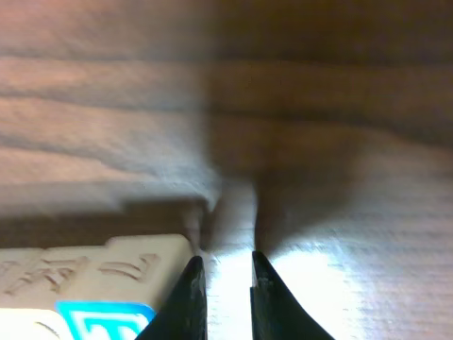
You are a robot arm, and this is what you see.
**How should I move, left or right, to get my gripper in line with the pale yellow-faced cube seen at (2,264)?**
Left

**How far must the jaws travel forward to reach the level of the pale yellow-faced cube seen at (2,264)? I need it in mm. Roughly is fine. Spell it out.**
Fifteen millimetres

